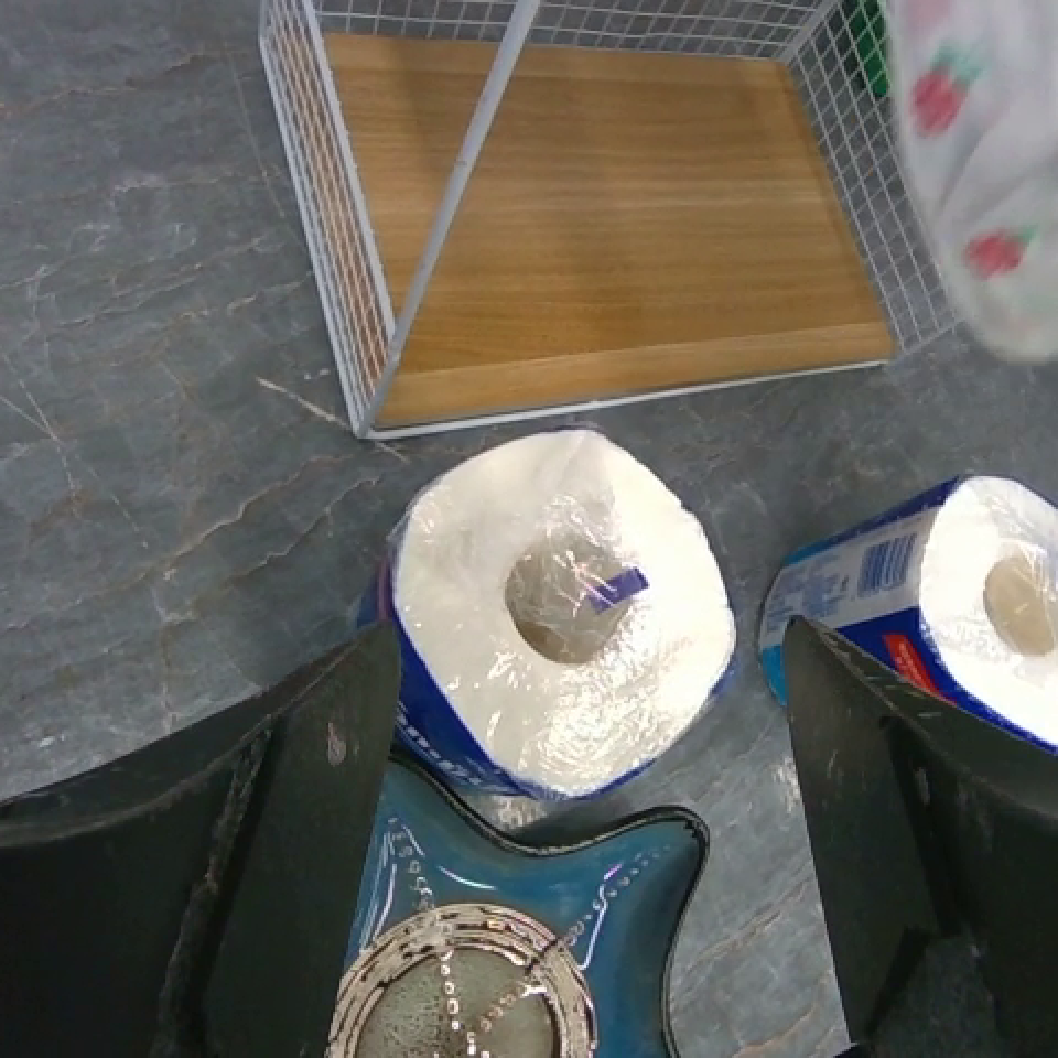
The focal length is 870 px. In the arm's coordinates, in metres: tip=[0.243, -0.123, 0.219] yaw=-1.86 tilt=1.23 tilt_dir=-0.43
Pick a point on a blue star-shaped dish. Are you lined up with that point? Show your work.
Blue star-shaped dish: pixel (578, 920)
Spot straight below the gripper: (462, 707)
Offset right in the image ≈ 0.072 m
Offset up in the image ≈ -0.066 m
Image right, in the arm's axes = (cos(yaw), sin(yaw)) = (cos(-1.86), sin(-1.86)) = (-0.285, -0.958)
Image up, in the arm's axes = (-sin(yaw), cos(yaw)) = (0.958, -0.285)
Move = offset right × image right + offset up × image up = 0.072 × (-0.285, -0.958) + (-0.066) × (0.958, -0.285) = (-0.084, -0.050) m
Goal = tip + move = (0.243, -0.123) + (-0.084, -0.050) = (0.159, -0.173) m
Length of the move = √((-0.084)² + (-0.050)²) = 0.098 m
Lined up (within 0.02 m)? 0.098 ≥ 0.02, so no
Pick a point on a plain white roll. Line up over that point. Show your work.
Plain white roll: pixel (549, 516)
Spot straight below the gripper: (462, 707)
Offset right in the image ≈ 0.023 m
Offset up in the image ≈ 0.057 m
Image right, in the arm's axes = (cos(yaw), sin(yaw)) = (cos(-1.86), sin(-1.86)) = (-0.285, -0.958)
Image up, in the arm's axes = (-sin(yaw), cos(yaw)) = (0.958, -0.285)
Move = offset right × image right + offset up × image up = 0.023 × (-0.285, -0.958) + 0.057 × (0.958, -0.285) = (0.048, -0.038) m
Goal = tip + move = (0.243, -0.123) + (0.048, -0.038) = (0.291, -0.161) m
Length of the move = √(0.048² + (-0.038)²) = 0.061 m
Lined up before moving (within 0.02 m)? 0.061 ≥ 0.02, so no
